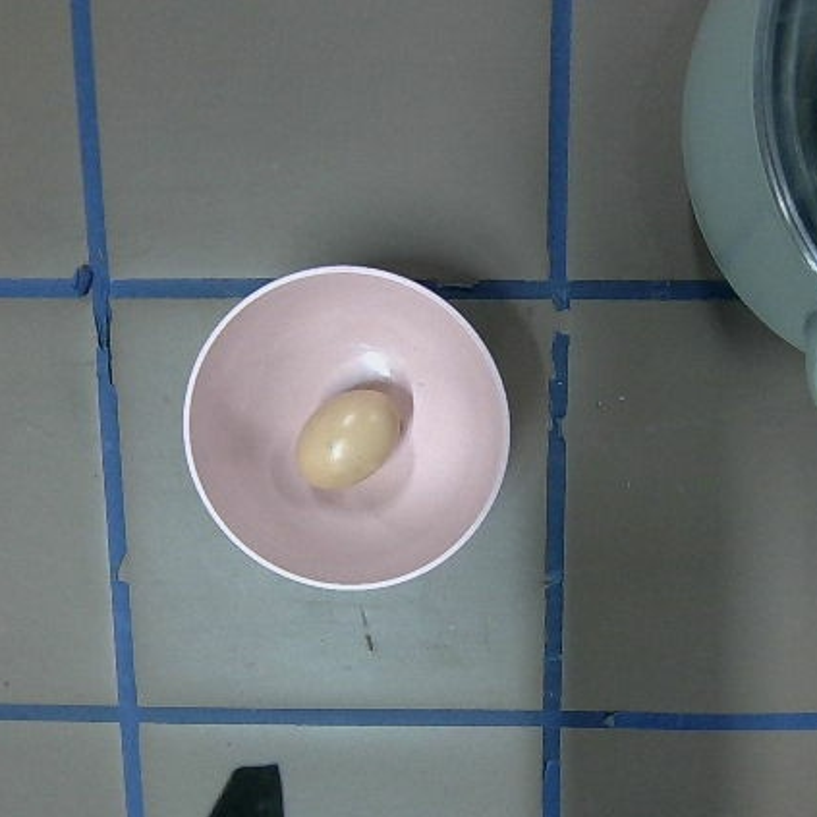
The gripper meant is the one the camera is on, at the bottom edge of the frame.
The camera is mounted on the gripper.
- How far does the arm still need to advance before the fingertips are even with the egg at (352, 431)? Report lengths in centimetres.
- Approx. 26.7 cm.
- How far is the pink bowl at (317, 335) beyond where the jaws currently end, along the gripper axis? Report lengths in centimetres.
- Roughly 27.6 cm ahead of the tips.
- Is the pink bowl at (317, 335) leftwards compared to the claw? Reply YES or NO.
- YES
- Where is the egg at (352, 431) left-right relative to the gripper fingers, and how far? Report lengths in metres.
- 0.073 m left, more or less.
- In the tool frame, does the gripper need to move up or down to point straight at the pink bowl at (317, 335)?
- It's up in the gripper's frame.
